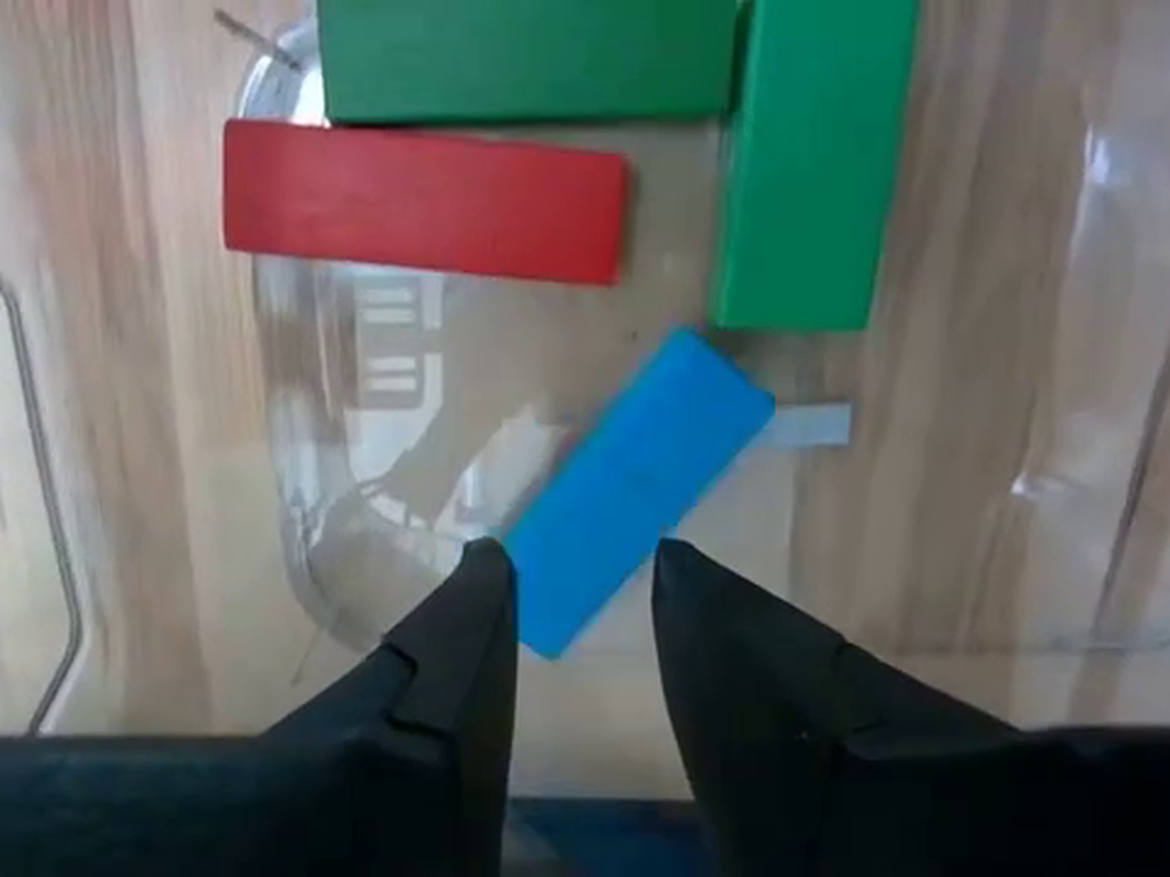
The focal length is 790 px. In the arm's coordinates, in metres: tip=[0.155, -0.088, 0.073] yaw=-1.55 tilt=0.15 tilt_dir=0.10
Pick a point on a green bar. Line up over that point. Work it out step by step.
Green bar: at (829, 47)
Going straight down, the gripper lands at: (562, 482)
Error right in the image: about 0.047 m
Error up in the image: about 0.082 m
Image right, in the arm's axes = (cos(yaw), sin(yaw)) = (cos(-1.55), sin(-1.55)) = (0.021, -1.000)
Image up, in the arm's axes = (-sin(yaw), cos(yaw)) = (1.000, 0.021)
Move = error right * image right + error up * image up = 0.047 * (0.021, -1.000) + 0.082 * (1.000, 0.021) = (0.083, -0.045) m
Target = tip + move = (0.155, -0.088) + (0.083, -0.045) = (0.238, -0.133) m
Distance to move = sqrt(0.083^2 + (-0.045)^2) = 0.094 m
Lined up before the move (within 0.02 m)? 0.094 >= 0.02, so no
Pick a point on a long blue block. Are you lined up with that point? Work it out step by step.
Long blue block: at (688, 412)
Going straight down, the gripper lands at: (562, 482)
Error right in the image: about 0.025 m
Error up in the image: about 0.015 m
Image right, in the arm's axes = (cos(yaw), sin(yaw)) = (cos(-1.55), sin(-1.55)) = (0.021, -1.000)
Image up, in the arm's axes = (-sin(yaw), cos(yaw)) = (1.000, 0.021)
Move = error right * image right + error up * image up = 0.025 * (0.021, -1.000) + 0.015 * (1.000, 0.021) = (0.016, -0.025) m
Target = tip + move = (0.155, -0.088) + (0.016, -0.025) = (0.171, -0.113) m
Distance to move = sqrt(0.016^2 + (-0.025)^2) = 0.030 m
Lined up (within 0.02 m)? 0.030 >= 0.02, so no
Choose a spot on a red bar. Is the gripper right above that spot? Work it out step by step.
Red bar: at (439, 203)
Going straight down, the gripper lands at: (562, 482)
Error right in the image: about -0.024 m
Error up in the image: about 0.057 m
Image right, in the arm's axes = (cos(yaw), sin(yaw)) = (cos(-1.55), sin(-1.55)) = (0.021, -1.000)
Image up, in the arm's axes = (-sin(yaw), cos(yaw)) = (1.000, 0.021)
Move = error right * image right + error up * image up = -0.024 * (0.021, -1.000) + 0.057 * (1.000, 0.021) = (0.056, 0.025) m
Target = tip + move = (0.155, -0.088) + (0.056, 0.025) = (0.211, -0.063) m
Distance to move = sqrt(0.056^2 + 0.025^2) = 0.061 m
Lined up (within 0.02 m)? 0.061 >= 0.02, so no
